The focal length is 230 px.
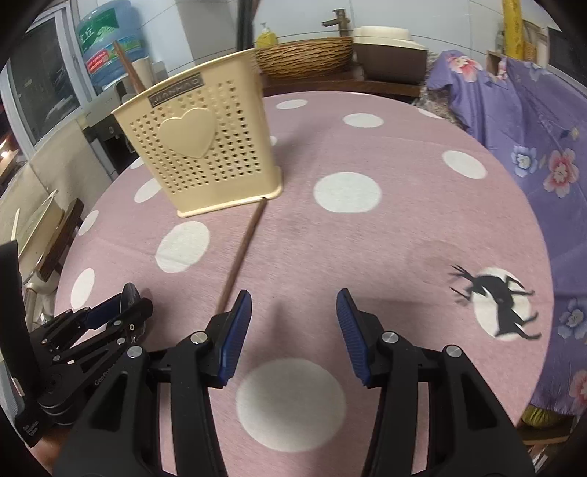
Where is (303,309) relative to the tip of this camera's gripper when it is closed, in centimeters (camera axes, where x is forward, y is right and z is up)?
(3.0, 0.6, -1.6)

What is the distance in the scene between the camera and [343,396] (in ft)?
0.38

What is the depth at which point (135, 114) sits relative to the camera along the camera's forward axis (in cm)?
14.4

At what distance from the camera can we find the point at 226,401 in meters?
0.12

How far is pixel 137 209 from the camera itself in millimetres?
294

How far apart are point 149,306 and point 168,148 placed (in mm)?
147

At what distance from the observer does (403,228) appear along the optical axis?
0.19m

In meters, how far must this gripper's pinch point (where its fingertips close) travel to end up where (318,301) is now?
0.04

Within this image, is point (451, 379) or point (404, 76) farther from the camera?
point (404, 76)

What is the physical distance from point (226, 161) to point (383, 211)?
0.16 metres

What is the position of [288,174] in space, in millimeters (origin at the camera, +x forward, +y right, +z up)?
(268, -7, 76)

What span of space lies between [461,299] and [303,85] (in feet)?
2.33

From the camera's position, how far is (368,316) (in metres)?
0.09

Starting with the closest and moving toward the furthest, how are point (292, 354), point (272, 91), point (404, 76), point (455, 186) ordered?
point (292, 354), point (455, 186), point (404, 76), point (272, 91)

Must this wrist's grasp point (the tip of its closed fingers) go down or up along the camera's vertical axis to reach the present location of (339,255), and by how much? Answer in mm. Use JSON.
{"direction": "up", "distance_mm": 21}

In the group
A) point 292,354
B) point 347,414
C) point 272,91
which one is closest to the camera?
point 347,414

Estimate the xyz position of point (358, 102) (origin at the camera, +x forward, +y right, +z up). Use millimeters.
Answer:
(408, 139, 290)

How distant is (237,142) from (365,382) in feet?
0.66

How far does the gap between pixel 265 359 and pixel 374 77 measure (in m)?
0.74

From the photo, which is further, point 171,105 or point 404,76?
point 404,76

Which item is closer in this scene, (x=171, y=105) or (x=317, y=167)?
(x=171, y=105)

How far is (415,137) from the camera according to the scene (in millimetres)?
288

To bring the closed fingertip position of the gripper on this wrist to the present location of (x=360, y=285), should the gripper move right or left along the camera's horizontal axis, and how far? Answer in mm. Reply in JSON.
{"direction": "right", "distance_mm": 50}

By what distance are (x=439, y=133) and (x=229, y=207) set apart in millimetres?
349

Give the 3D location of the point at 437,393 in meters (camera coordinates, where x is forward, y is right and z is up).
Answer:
(0.053, 0.051, -0.056)

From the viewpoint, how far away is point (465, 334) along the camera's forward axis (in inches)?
4.65

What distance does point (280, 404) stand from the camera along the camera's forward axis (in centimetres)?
11.7
